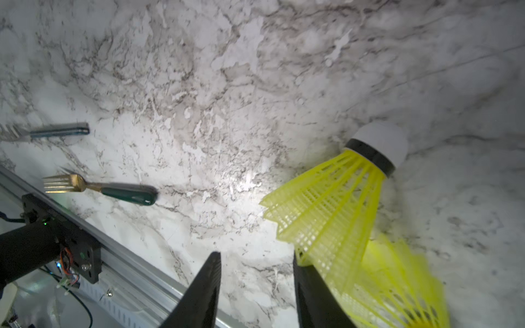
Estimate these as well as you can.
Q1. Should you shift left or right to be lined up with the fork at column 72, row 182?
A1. left

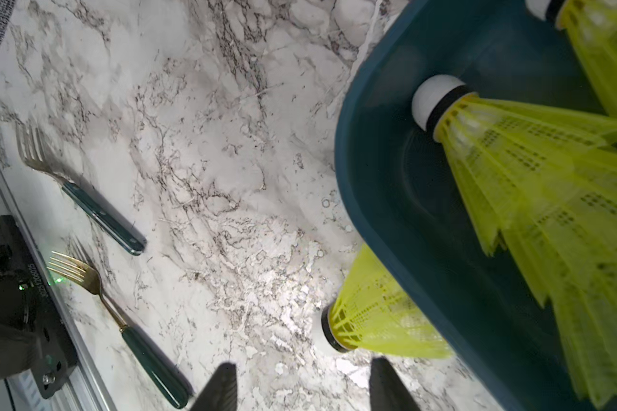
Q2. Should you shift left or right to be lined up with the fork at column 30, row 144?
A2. left

